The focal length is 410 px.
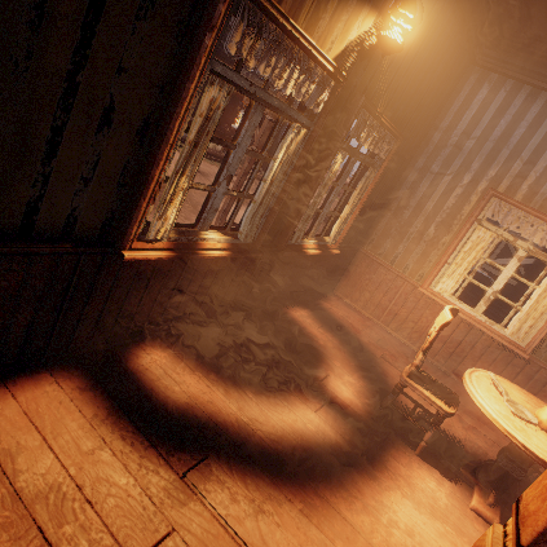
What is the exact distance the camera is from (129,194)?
2.36 m

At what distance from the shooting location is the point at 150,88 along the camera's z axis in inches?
81.6

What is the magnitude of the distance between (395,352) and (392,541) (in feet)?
10.6

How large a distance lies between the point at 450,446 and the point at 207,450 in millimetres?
2742

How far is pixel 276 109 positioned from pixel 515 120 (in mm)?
4092

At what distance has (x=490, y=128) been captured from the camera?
5.61m

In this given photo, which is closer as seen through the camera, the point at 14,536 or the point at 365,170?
the point at 14,536

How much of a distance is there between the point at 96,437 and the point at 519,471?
3334 millimetres

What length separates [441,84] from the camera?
17.3ft

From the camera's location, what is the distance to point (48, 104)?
68.2 inches

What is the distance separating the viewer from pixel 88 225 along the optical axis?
7.42ft

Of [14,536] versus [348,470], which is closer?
[14,536]

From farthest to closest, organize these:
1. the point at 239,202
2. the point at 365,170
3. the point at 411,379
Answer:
the point at 365,170, the point at 411,379, the point at 239,202

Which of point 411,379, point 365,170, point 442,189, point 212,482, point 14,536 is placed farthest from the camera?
point 442,189

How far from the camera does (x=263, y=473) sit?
264 centimetres

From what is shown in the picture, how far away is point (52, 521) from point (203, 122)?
7.07 feet

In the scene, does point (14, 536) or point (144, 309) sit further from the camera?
point (144, 309)

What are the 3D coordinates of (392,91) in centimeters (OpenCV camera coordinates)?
(121, -187, 428)

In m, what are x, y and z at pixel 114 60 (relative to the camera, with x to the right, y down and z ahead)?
(-0.72, -0.97, 1.85)

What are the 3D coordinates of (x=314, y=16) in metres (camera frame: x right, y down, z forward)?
(0.27, -1.69, 2.71)

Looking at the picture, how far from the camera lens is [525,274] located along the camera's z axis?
47.6 ft

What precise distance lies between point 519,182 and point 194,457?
526 cm

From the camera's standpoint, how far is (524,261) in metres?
14.5
